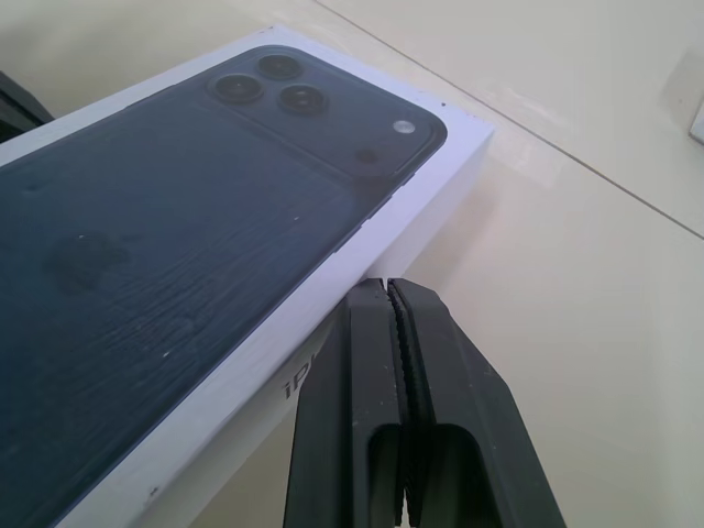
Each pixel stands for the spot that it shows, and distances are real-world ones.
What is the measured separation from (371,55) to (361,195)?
0.551ft

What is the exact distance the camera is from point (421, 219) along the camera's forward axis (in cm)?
11.1

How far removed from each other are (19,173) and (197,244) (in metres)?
0.049

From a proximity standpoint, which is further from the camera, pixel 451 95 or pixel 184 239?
pixel 451 95

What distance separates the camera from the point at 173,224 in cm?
9.7

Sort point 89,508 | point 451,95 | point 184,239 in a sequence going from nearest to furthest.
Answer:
point 89,508 < point 184,239 < point 451,95

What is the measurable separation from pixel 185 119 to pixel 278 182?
36 mm

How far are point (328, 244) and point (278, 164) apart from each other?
3.0cm

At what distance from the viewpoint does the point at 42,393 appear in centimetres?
7.3

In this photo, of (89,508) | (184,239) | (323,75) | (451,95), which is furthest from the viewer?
(451,95)

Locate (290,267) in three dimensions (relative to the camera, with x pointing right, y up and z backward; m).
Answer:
(-0.012, -0.001, -0.093)

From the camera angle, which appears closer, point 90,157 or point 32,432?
point 32,432

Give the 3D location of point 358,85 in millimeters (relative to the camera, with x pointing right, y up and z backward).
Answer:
(4, 58, -140)

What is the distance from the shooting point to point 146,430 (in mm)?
71

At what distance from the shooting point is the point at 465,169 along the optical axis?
12.6 centimetres

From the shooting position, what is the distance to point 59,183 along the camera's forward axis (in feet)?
0.333

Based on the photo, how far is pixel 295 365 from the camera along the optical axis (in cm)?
8.7

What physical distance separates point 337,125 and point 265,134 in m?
0.021

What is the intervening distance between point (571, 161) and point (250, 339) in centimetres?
20.1

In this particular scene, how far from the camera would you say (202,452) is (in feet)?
0.236

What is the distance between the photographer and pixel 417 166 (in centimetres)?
11.7

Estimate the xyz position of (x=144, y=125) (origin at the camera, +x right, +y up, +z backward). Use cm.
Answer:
(-5.5, 3.7, -11.7)

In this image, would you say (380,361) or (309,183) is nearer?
(380,361)
